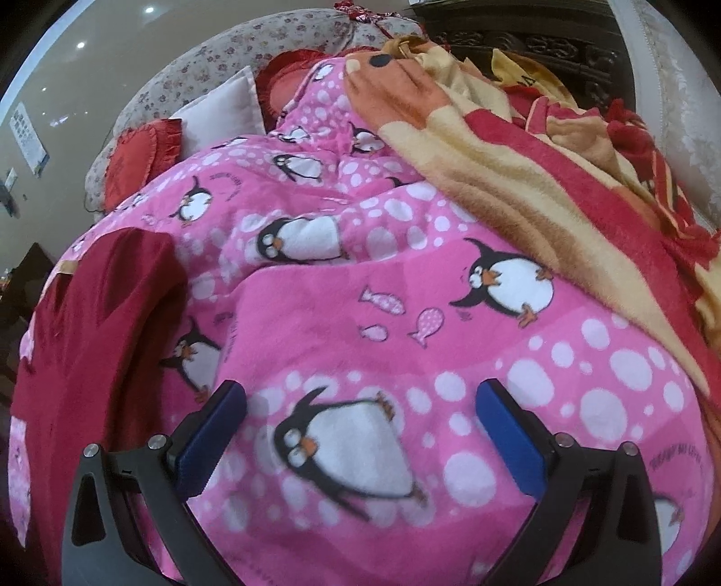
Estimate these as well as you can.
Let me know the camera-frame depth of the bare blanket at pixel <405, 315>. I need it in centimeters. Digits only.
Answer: 13.8
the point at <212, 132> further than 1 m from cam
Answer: No.
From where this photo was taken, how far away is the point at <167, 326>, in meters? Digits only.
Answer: 0.148
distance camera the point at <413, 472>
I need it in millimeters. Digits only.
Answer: 85
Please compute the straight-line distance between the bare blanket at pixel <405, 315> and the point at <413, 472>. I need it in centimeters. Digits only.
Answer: 7.6
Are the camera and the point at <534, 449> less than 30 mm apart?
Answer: No.
